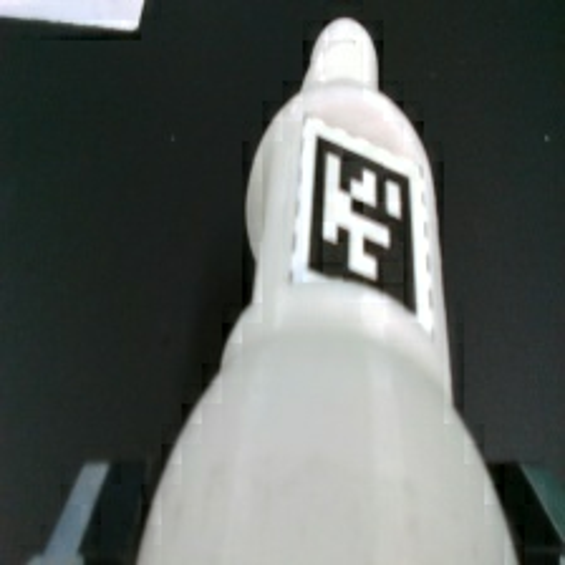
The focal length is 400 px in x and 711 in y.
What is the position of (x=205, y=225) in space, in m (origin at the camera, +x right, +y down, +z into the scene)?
(-0.026, -0.009, 0.127)

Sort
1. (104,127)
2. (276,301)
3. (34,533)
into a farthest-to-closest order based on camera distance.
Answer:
1. (104,127)
2. (34,533)
3. (276,301)

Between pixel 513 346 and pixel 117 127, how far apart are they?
5.24 inches

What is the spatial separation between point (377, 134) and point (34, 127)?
0.405ft

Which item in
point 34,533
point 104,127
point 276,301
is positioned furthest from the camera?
point 104,127

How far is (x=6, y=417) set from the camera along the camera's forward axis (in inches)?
4.32

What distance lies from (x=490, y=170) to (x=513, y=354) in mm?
38

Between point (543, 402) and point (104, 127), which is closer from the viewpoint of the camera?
point (543, 402)

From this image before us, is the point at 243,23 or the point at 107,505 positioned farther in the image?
the point at 243,23

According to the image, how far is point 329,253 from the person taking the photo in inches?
2.78

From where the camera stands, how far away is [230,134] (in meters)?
0.138

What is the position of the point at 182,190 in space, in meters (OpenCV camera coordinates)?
(-0.034, -0.016, 0.132)

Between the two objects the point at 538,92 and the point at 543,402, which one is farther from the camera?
the point at 538,92

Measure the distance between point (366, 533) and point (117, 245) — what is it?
0.108m

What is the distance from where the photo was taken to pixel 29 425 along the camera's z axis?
0.109 meters

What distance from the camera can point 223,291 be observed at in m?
0.120

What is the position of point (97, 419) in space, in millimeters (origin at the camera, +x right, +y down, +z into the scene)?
(-52, 22, 109)

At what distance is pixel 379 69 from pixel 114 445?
11.2cm

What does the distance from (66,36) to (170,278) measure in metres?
0.078

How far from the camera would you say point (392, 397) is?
0.047 m

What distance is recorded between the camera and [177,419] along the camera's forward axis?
0.109 meters

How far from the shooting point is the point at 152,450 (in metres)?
0.107

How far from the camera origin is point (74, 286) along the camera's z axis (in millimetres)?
122
